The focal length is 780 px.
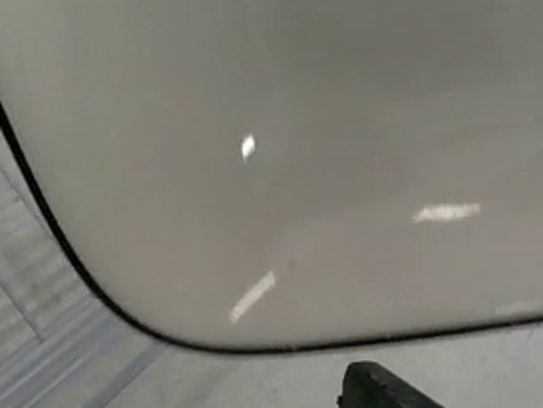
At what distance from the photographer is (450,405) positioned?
0.437 m

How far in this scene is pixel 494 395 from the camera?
46.5 cm

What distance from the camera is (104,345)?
0.312 metres

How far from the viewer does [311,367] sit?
1.252ft

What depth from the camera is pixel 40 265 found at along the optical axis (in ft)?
1.005

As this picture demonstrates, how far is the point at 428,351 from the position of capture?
1.447ft

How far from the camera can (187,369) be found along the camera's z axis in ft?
1.097

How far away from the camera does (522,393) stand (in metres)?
0.483
